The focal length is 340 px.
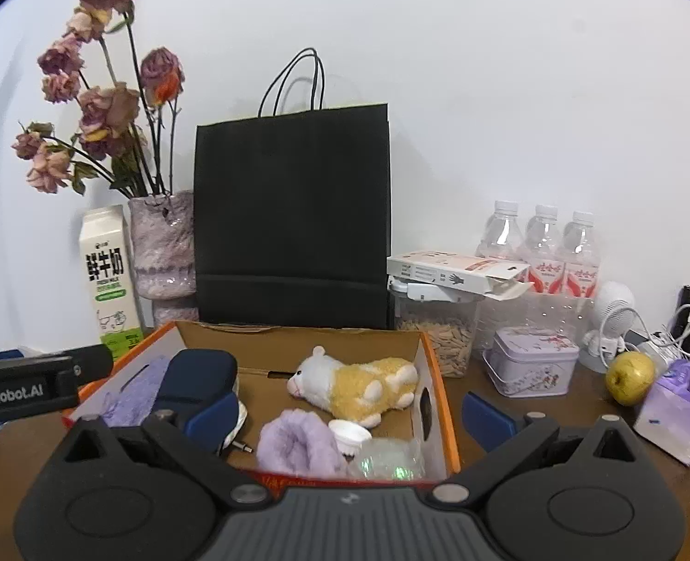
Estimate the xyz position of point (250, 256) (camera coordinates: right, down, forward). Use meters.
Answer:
(-0.116, -0.031, 0.411)

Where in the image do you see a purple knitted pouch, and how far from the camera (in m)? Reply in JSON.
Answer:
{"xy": [133, 391], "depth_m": 0.287}

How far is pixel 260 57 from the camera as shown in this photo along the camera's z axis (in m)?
0.444

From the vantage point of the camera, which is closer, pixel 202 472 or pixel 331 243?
pixel 202 472

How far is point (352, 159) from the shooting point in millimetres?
353

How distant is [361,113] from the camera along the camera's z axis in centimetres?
33.6

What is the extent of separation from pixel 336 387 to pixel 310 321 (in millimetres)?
114

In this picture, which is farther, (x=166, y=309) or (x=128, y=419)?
(x=166, y=309)

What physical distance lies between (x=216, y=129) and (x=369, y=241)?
24.1 centimetres

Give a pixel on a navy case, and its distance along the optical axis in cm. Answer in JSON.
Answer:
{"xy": [198, 380], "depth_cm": 28.2}

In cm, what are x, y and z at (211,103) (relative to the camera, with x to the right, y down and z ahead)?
(-21.6, -29.1, 47.6)

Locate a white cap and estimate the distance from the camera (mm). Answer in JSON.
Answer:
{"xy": [350, 435], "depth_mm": 269}

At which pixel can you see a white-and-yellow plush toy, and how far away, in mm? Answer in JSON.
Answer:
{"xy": [360, 384], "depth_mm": 308}

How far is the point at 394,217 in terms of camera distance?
1.567 ft

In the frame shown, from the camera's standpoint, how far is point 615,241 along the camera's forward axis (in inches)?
16.24

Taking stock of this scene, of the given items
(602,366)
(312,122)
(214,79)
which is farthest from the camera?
(214,79)

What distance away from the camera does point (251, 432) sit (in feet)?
1.050

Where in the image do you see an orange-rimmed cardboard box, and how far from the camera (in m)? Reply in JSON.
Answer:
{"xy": [436, 376], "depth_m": 0.289}

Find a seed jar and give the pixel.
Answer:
[436, 334]

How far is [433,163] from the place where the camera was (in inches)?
17.62

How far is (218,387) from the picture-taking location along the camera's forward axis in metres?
0.278

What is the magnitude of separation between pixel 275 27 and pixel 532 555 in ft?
1.991

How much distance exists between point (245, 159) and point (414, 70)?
0.266 meters
